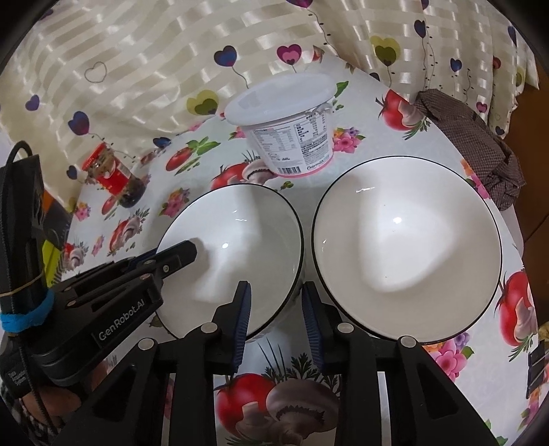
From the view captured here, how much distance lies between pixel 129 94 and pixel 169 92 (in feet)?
0.295

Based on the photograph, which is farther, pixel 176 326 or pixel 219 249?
pixel 219 249

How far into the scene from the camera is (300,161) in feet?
0.674

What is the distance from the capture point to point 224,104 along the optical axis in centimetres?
38.6

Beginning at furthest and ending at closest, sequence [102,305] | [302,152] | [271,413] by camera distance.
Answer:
[302,152], [271,413], [102,305]

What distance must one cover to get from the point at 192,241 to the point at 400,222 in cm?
16.6

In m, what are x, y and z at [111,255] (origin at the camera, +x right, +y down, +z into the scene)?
(-0.286, 0.040, 0.290)

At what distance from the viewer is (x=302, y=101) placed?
0.150 meters

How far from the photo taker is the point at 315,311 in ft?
0.294

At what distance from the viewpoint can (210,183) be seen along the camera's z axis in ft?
0.911

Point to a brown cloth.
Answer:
[477, 137]

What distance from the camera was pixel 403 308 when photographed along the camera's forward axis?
11.6 centimetres

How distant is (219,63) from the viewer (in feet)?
0.978

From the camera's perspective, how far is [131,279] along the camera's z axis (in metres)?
0.099

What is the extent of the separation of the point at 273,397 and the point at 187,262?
4.91 inches

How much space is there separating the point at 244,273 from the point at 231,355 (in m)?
0.099

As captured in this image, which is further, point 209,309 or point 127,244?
point 127,244

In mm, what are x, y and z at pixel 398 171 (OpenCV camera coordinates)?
(86, -43, 123)
